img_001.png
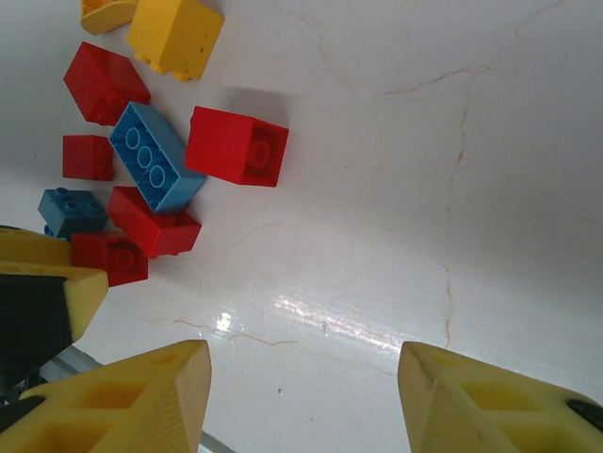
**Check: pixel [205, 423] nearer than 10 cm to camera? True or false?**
false

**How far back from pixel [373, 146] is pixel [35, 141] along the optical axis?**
15.2 cm

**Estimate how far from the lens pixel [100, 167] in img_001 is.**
26.0 cm

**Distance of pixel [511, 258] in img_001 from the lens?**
14.7 cm

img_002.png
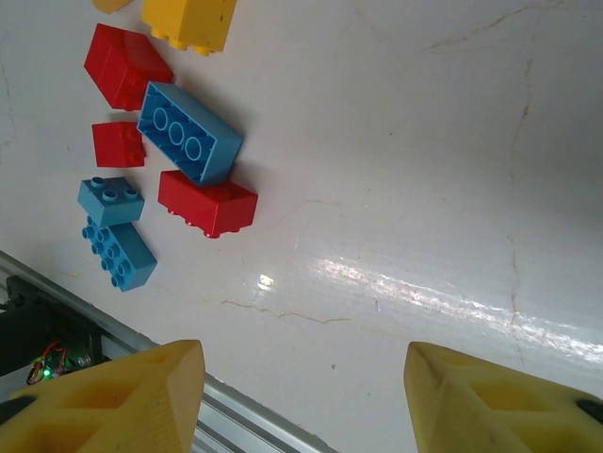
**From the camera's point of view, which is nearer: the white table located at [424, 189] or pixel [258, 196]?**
the white table located at [424, 189]

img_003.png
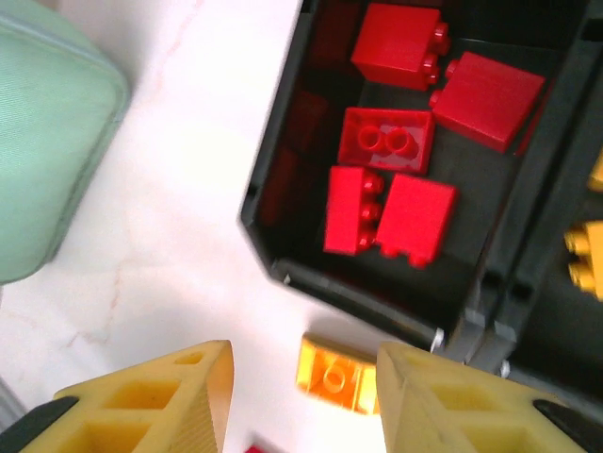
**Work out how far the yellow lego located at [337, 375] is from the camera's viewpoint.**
22.8 cm

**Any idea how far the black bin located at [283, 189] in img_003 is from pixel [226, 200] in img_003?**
10.8 cm

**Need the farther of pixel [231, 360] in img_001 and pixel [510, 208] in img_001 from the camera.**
pixel [231, 360] in img_001

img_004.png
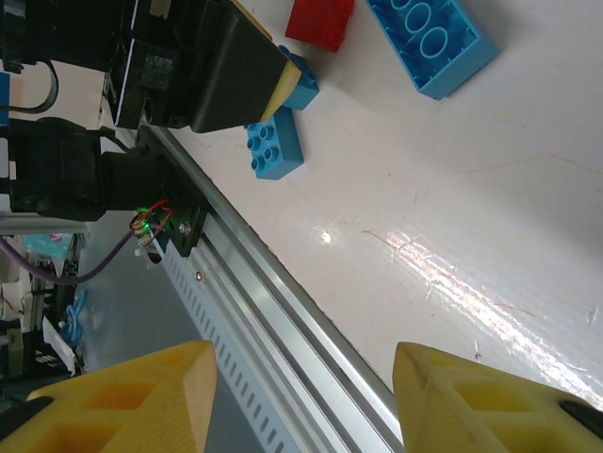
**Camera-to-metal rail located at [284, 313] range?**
27.7 cm

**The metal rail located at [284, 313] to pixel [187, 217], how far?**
15.8 cm

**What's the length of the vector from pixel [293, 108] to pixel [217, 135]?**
11.8 cm

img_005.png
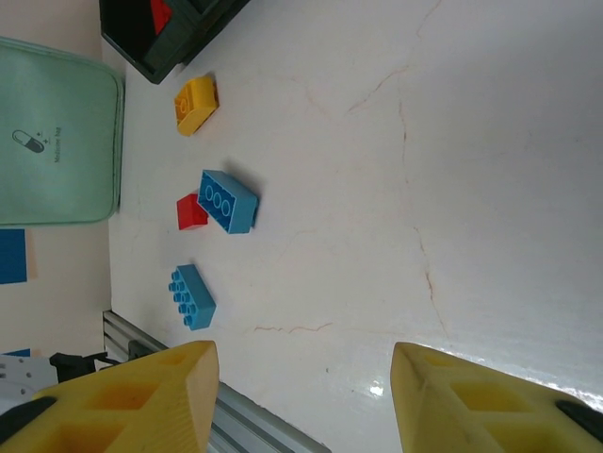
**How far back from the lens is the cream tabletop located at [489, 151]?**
15.8 cm

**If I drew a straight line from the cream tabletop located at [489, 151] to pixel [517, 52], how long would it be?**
4.0 cm

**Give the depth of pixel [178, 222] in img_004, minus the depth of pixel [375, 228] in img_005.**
18.1 cm

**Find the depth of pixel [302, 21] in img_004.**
23.4 cm

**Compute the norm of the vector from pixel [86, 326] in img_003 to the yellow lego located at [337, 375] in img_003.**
29.1 cm

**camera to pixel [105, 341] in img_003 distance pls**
36.7 cm

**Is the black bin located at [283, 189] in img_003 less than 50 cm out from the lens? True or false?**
true

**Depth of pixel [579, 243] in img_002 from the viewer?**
13.2 cm

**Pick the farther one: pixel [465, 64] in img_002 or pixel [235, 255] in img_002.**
pixel [235, 255] in img_002

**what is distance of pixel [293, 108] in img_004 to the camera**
25.3 cm

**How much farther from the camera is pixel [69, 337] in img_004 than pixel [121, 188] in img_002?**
49.8 cm

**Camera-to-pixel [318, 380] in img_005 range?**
24.9 cm

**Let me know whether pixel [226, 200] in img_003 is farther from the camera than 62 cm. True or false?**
false

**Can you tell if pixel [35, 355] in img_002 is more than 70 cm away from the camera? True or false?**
false

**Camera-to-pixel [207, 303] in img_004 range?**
36.4 cm

